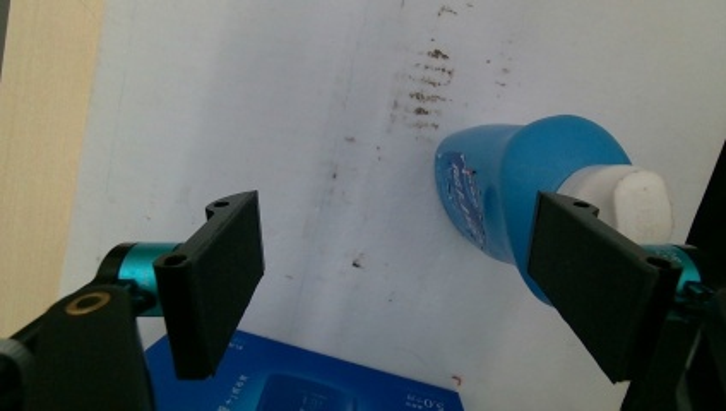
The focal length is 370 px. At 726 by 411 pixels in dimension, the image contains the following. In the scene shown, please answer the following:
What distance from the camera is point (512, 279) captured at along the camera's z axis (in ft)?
1.028

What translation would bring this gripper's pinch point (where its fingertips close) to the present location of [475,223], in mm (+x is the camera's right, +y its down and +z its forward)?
(54, 3, 97)

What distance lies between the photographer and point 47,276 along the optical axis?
342 millimetres

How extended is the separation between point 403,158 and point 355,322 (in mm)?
146

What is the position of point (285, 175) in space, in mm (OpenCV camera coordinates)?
(-64, -25, 306)

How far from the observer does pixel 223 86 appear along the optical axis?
0.980 ft

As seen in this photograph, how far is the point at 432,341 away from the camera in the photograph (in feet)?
1.056

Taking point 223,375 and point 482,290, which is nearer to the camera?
point 223,375

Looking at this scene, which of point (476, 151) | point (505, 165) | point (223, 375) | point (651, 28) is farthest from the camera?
point (651, 28)

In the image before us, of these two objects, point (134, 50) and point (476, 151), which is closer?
point (476, 151)

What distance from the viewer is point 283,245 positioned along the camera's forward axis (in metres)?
0.314

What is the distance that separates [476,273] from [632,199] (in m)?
0.217

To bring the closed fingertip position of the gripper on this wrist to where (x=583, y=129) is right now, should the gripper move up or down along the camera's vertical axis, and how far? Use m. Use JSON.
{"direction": "up", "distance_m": 0.036}

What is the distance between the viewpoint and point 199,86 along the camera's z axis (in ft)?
0.982

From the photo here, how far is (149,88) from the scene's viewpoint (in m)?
0.300

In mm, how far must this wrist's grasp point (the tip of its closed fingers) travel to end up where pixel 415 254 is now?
204

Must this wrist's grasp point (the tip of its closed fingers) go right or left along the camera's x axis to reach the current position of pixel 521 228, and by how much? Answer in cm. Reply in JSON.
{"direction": "right", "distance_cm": 5.1}

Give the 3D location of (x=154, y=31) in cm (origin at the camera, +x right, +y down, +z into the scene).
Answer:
(-16.7, -13.9, 29.5)

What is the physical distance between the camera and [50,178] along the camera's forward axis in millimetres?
331

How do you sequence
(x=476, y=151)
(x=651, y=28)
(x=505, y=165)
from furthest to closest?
(x=651, y=28)
(x=476, y=151)
(x=505, y=165)

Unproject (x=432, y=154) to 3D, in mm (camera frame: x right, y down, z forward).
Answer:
(56, -41, 302)

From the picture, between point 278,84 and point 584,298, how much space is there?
0.892 feet

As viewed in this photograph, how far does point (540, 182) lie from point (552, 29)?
0.215 metres

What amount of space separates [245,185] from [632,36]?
32.8 centimetres

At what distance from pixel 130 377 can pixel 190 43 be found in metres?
0.309

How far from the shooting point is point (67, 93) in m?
0.321

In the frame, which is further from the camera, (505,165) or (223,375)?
(223,375)
